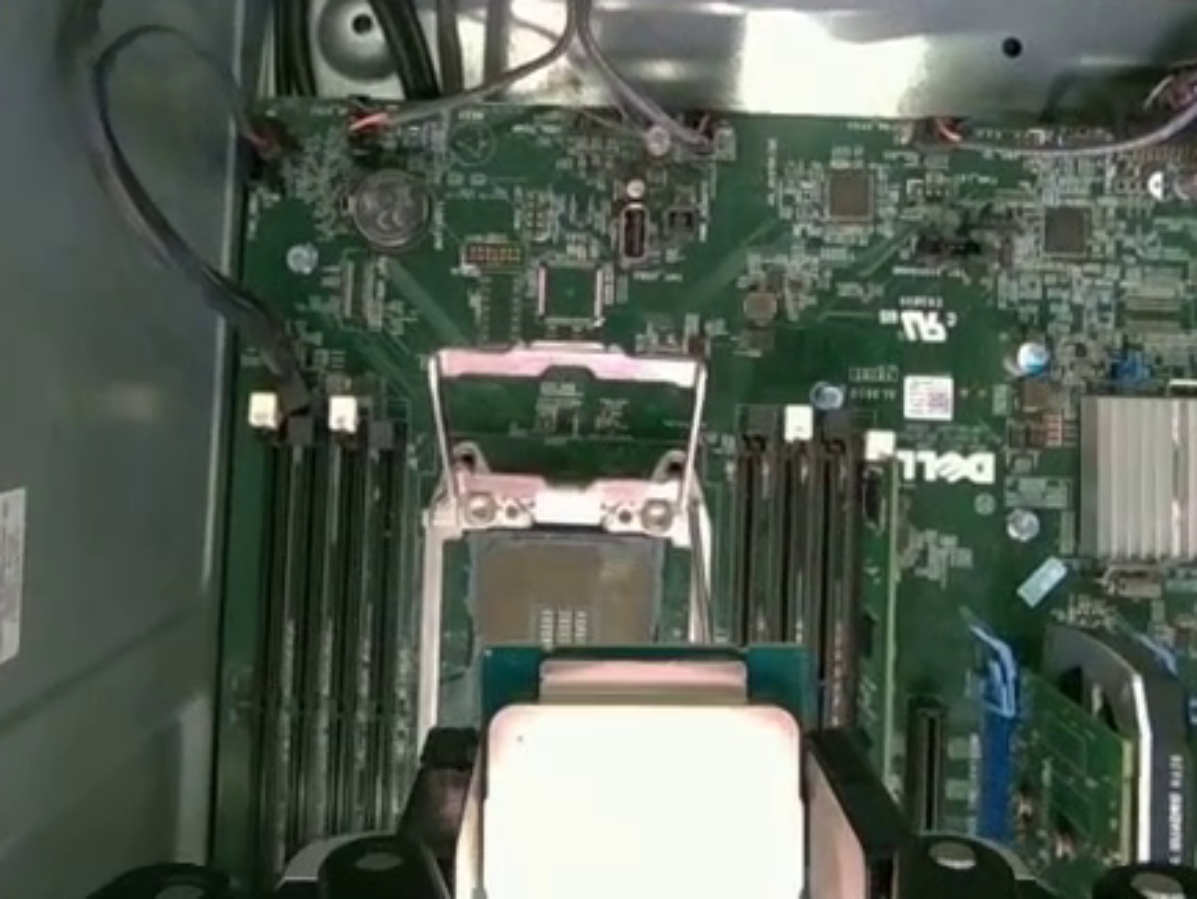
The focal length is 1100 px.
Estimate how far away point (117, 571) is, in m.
0.23
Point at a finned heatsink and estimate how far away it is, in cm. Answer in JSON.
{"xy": [1167, 477], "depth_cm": 27.6}
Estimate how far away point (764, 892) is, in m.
0.14
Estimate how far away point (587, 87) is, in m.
0.31
